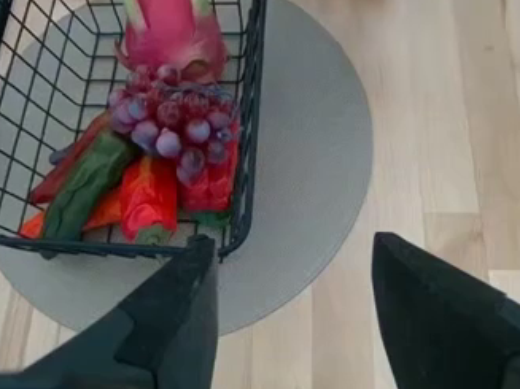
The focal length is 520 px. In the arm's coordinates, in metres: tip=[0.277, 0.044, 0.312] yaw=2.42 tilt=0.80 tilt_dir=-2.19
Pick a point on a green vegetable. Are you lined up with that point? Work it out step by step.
Green vegetable: pixel (107, 157)
Going straight down, the gripper lands at: (297, 368)
Error right in the image ≈ -0.139 m
Error up in the image ≈ 0.150 m
Image right, in the arm's axes = (cos(yaw), sin(yaw)) = (cos(2.42), sin(2.42)) = (-0.751, 0.661)
Image up, in the arm's axes = (-sin(yaw), cos(yaw)) = (-0.661, -0.751)
Move = error right × image right + error up × image up = -0.139 × (-0.751, 0.661) + 0.150 × (-0.661, -0.751) = (0.005, -0.205) m
Target = tip + move = (0.277, 0.044) + (0.005, -0.205) = (0.282, -0.161) m
Distance to move = √(0.005² + (-0.205)²) = 0.205 m
Lined up (within 0.02 m)? 0.205 ≥ 0.02, so no
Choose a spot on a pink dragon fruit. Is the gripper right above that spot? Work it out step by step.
Pink dragon fruit: pixel (174, 32)
Going straight down, the gripper lands at: (297, 368)
Error right in the image ≈ -0.087 m
Error up in the image ≈ 0.252 m
Image right, in the arm's axes = (cos(yaw), sin(yaw)) = (cos(2.42), sin(2.42)) = (-0.751, 0.661)
Image up, in the arm's axes = (-sin(yaw), cos(yaw)) = (-0.661, -0.751)
Move = error right × image right + error up × image up = -0.087 × (-0.751, 0.661) + 0.252 × (-0.661, -0.751) = (-0.101, -0.247) m
Target = tip + move = (0.277, 0.044) + (-0.101, -0.247) = (0.176, -0.203) m
Distance to move = √((-0.101)² + (-0.247)²) = 0.267 m
Lined up (within 0.02 m)? 0.267 ≥ 0.02, so no
